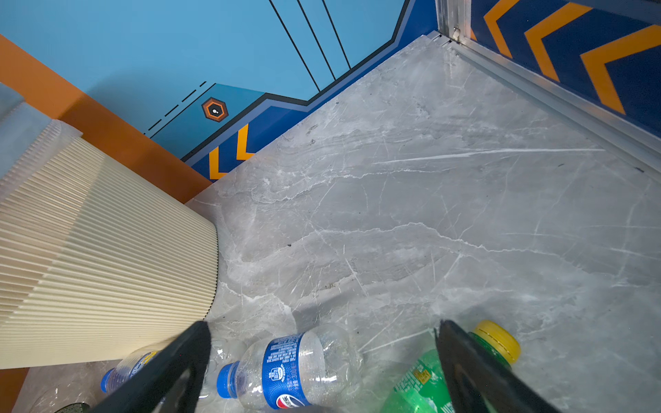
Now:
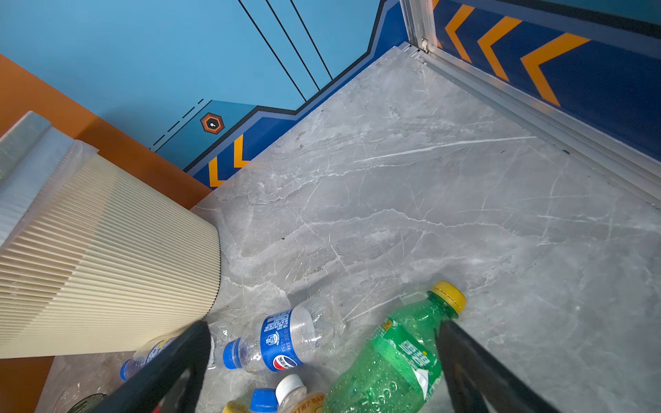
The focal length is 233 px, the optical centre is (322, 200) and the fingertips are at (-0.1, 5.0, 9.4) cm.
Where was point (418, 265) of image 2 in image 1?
[453, 295]
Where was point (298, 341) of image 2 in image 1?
[308, 380]
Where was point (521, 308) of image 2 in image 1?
[591, 366]
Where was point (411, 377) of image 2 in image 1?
out of view
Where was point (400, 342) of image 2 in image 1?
[442, 404]
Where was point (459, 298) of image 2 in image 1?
[512, 346]
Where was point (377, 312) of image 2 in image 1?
[401, 347]
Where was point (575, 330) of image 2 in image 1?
out of view
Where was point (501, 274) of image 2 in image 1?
[563, 318]
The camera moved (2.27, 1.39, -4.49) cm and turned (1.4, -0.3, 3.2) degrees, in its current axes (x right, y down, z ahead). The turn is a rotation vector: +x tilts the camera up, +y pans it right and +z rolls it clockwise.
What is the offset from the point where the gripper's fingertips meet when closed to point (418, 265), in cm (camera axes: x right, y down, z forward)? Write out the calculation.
Match in image 1: (453, 295)
Lens distortion: small
Without the rotation = (453, 295) rotated by (-1.4, 0.3, -3.2) degrees = (461, 294)
Shift in x = 461 - 418 = 43 px
Pixels from centre = 461 - 322 = 139 px
Depth = (focal length · move right - pixels from centre · move ahead) / shift = (233 · 2.27 - 139 · (-4.49)) / 43 = (528.91 - (-624.11)) / 43 = 1153.02 / 43 = 26.8 cm
Right of the camera ≈ 11.1 cm
Down from the camera ≈ 7.1 cm
From the fingertips = (right, down, depth) - fingertips = (11.1, 7.1, 26.8) - (-0.1, 5.0, 9.4) = (11.2, 2.1, 17.4) cm
Between the fingers? no
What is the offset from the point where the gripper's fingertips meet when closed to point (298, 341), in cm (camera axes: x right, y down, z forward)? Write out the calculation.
Match in image 1: (308, 380)
Lens distortion: small
Without the rotation = (308, 380) rotated by (-1.4, 0.3, -3.2) degrees = (319, 390)
Shift in y = 390 - 341 = 49 px
Pixels from centre = 390 - 200 = 190 px
Depth = (focal length · move down - pixels from centre · move ahead) / shift = (233 · 1.39 - 190 · (-4.49)) / 49 = (323.87 - (-853.1)) / 49 = 1176.97 / 49 = 24.0 cm
Right of the camera ≈ -2.4 cm
Down from the camera ≈ 13.7 cm
From the fingertips = (right, down, depth) - fingertips = (-2.4, 13.7, 24.0) - (-0.1, 5.0, 9.4) = (-2.3, 8.7, 14.6) cm
Between the fingers? no
